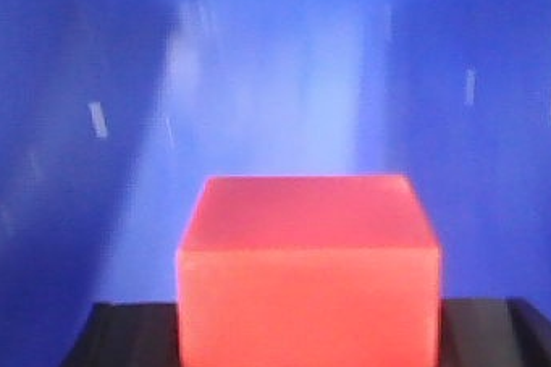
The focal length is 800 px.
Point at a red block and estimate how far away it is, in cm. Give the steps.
Pixel: (309, 275)
Edge pixels: (180, 326), (437, 326)
Apparent size = 437 − 180 = 257 px
Real size ≈ 3.3 cm
Depth = focal length × real size / apparent size = 800 × 3.3 / 257 = 10.3 cm
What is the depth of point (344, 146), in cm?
42.2
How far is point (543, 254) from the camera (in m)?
0.368
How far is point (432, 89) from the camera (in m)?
0.444
